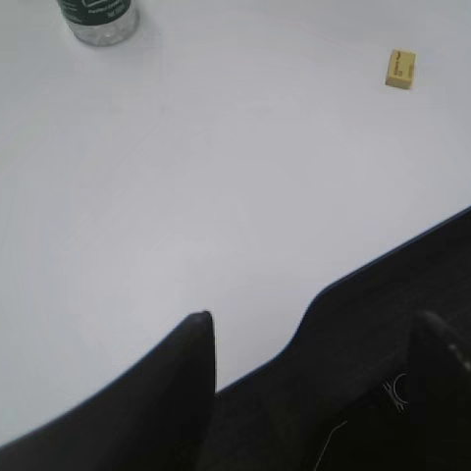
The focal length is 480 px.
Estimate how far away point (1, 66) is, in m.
0.402
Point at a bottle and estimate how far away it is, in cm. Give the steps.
Pixel: (98, 22)
Edges: (68, 23), (137, 23)
Span in the image = 137 - 68 = 69 px
Actual span ≈ 5.6 cm
Distance = focal length · actual span / span in the image = 480 · 5.6 / 69 = 39.0 cm
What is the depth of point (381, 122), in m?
0.406
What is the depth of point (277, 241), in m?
0.353
